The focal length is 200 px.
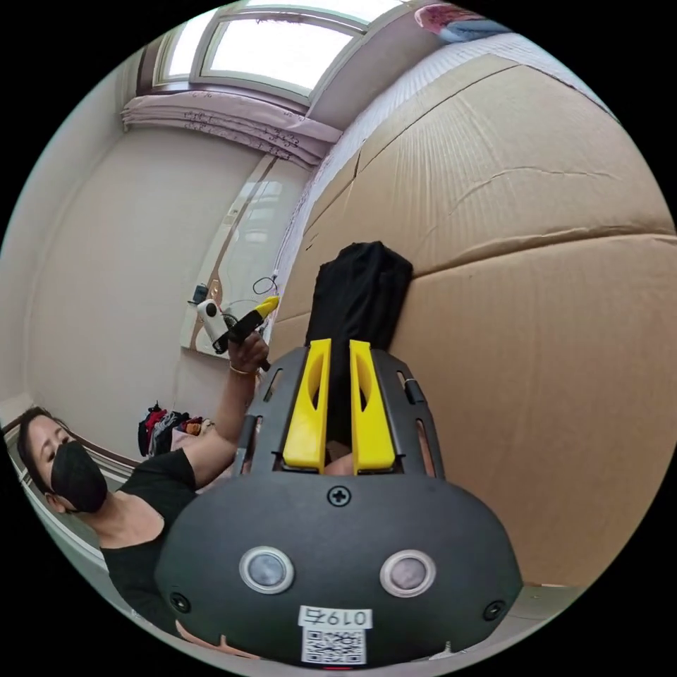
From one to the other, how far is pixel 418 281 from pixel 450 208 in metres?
0.114

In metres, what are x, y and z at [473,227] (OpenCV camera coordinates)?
(0.152, -0.132, 0.168)

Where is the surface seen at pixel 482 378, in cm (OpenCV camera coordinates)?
(12.3, 2.9, 14.3)

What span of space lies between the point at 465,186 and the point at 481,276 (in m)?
0.145

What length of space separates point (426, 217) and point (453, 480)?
32.7cm

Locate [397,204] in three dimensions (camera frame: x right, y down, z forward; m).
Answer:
(0.111, -0.266, 0.310)

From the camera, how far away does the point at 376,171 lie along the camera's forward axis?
42.5cm

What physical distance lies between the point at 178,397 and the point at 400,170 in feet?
6.711

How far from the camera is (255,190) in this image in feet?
4.932

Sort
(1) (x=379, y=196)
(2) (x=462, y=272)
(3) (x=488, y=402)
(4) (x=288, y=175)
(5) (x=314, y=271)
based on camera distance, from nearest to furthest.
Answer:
(3) (x=488, y=402) < (2) (x=462, y=272) < (1) (x=379, y=196) < (5) (x=314, y=271) < (4) (x=288, y=175)

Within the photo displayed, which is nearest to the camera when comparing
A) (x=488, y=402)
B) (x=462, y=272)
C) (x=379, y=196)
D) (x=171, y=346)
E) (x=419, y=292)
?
(x=488, y=402)

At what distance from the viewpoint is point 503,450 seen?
10.8 centimetres

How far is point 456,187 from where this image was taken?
19.1 cm

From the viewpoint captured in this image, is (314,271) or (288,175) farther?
(288,175)

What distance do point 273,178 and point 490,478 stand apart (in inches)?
97.68

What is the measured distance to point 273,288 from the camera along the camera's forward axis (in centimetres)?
139.0

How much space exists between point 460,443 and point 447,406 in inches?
1.46

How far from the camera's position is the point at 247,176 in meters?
1.495

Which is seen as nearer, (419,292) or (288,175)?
(419,292)

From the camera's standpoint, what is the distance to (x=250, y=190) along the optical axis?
1.487 meters

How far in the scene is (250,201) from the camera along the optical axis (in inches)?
58.80

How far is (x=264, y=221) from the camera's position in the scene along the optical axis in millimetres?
1554

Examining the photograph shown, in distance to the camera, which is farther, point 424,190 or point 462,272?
point 424,190
